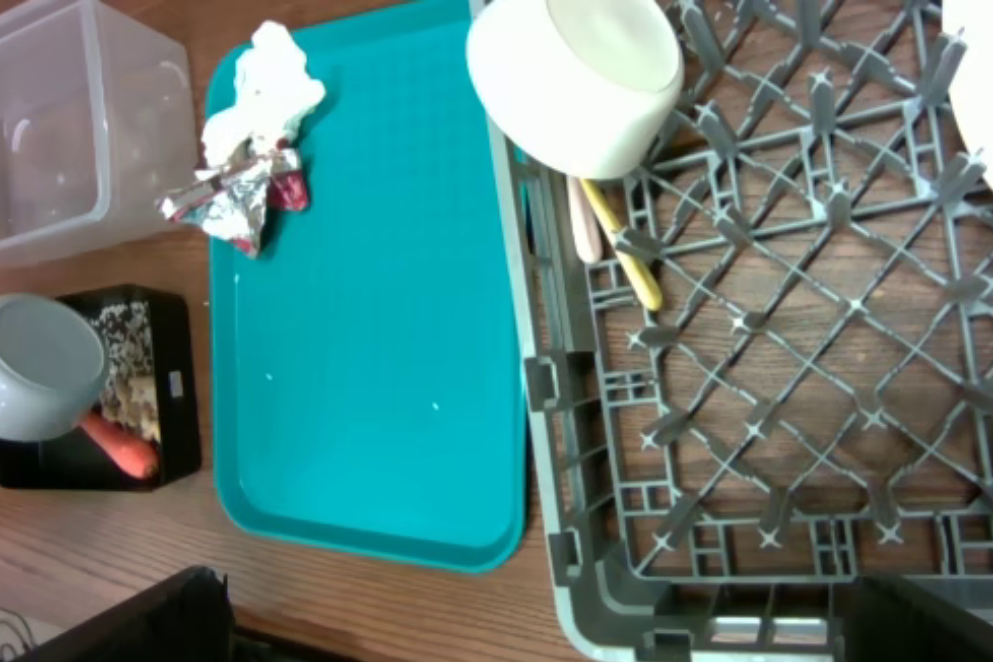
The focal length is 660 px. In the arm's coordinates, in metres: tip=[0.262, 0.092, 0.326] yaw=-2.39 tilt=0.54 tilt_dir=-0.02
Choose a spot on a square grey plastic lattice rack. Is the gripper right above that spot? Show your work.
Square grey plastic lattice rack: at (770, 423)
Going straight down, the gripper lands at: (752, 392)
Offset right in the picture ~ 0.011 m
Offset up in the picture ~ -0.018 m
Picture right, in the arm's axes = (cos(yaw), sin(yaw)) = (cos(-2.39), sin(-2.39)) = (-0.731, -0.683)
Picture up, in the arm's axes = (-sin(yaw), cos(yaw)) = (0.683, -0.731)
Move = offset right * picture right + offset up * picture up = 0.011 * (-0.731, -0.683) + (-0.018) * (0.683, -0.731) = (-0.020, 0.006) m
Target = tip + move = (0.262, 0.092) + (-0.020, 0.006) = (0.242, 0.098) m
Length of the move = sqrt((-0.020)**2 + 0.006**2) = 0.021 m
Lined up (within 0.02 m)? 0.021 >= 0.02, so no
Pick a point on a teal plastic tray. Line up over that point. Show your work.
Teal plastic tray: at (368, 392)
Going straight down, the gripper lands at: (752, 392)
Offset right in the picture ~ -0.291 m
Offset up in the picture ~ -0.016 m
Picture right, in the arm's axes = (cos(yaw), sin(yaw)) = (cos(-2.39), sin(-2.39)) = (-0.731, -0.683)
Picture up, in the arm's axes = (-sin(yaw), cos(yaw)) = (0.683, -0.731)
Move = offset right * picture right + offset up * picture up = -0.291 * (-0.731, -0.683) + (-0.016) * (0.683, -0.731) = (0.202, 0.210) m
Target = tip + move = (0.262, 0.092) + (0.202, 0.210) = (0.464, 0.302) m
Length of the move = sqrt(0.202**2 + 0.210**2) = 0.291 m
Lined up to begin with (within 0.02 m)? 0.291 >= 0.02, so no
